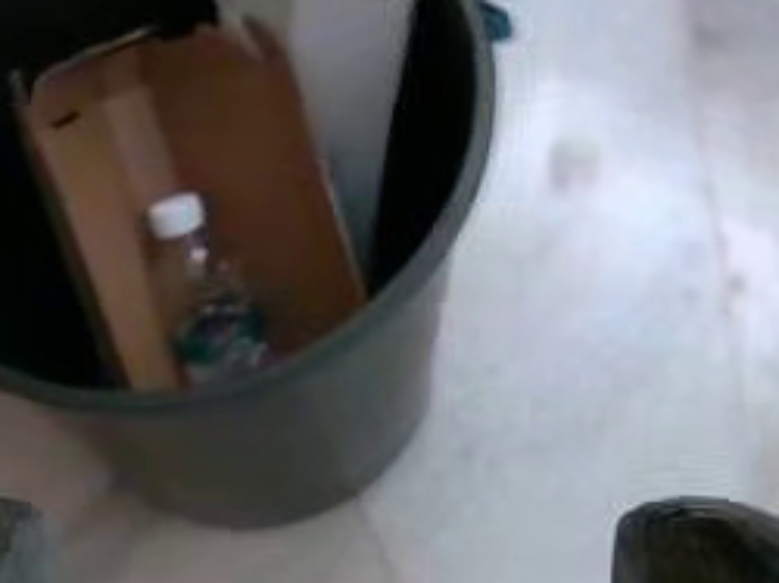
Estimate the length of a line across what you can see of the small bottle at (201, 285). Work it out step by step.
Actual size ≈ 4.8 cm
Endpoints: (159, 301), (235, 274)
Apparent size = √((235 − 159)² + (301 − 274)²) = 81 px
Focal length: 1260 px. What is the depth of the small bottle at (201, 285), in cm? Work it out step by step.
Distance = focal length × actual size / apparent size = 1260 × 4.8 / 81 = 74.7 cm
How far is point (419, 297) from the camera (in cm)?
55.5
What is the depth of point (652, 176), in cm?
82.5
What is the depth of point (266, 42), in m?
0.638
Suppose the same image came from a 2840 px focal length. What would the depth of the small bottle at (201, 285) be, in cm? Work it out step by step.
Distance = focal length × actual size / apparent size = 2840 × 4.8 / 81 = 168.3 cm
